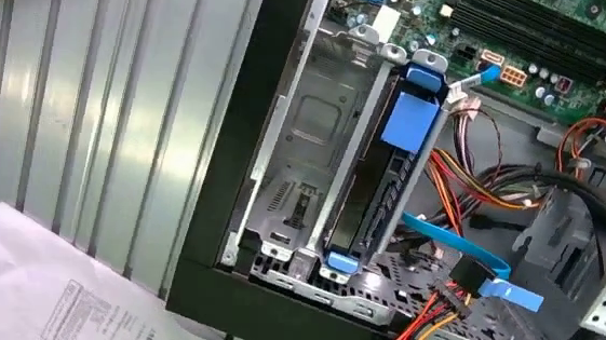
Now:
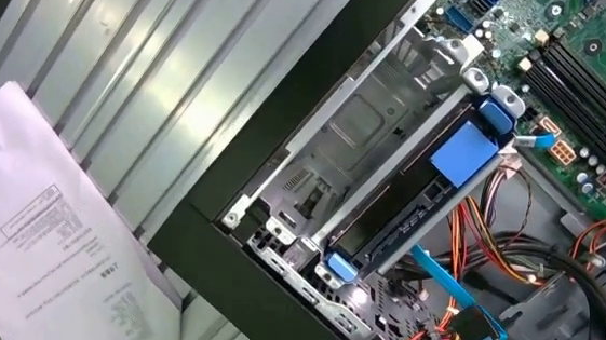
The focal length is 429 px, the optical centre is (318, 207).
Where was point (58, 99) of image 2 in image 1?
[46, 200]
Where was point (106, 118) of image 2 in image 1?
[93, 203]
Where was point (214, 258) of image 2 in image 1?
[227, 297]
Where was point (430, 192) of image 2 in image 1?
[394, 166]
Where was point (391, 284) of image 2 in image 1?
[403, 255]
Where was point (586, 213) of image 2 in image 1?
[557, 122]
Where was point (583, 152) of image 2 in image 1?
[532, 69]
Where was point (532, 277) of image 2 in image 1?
[527, 202]
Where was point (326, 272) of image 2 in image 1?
[331, 272]
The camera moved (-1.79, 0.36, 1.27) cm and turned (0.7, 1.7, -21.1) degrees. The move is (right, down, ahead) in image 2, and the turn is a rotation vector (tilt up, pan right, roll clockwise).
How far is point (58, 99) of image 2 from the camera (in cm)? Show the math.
Same point in image 1: (46, 200)
Lens distortion: small
With the camera's turn undone = (46, 200) rotated by (-0.7, -1.7, 21.1) degrees = (49, 104)
Disparity in x = 49 - 58 = -9 px, too small to triangulate
Estimated depth ≈ 39.6 cm
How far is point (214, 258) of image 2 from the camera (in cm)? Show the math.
Same point in image 1: (227, 297)
Lens distortion: small
With the camera's turn undone = (227, 297) rotated by (-0.7, -1.7, 21.1) degrees = (186, 262)
Disparity in x = 186 - 214 = -28 px
Pixels from centre = 186 - 318 = -132 px
Depth = (focal length × move right - pixels from centre × move ahead) / disparity = (429 × (-1.79) - (-132) × 1.27) / (-28) = (-767.91 - (-167.64)) / (-28) = -600.27 / (-28) = 21.4 cm
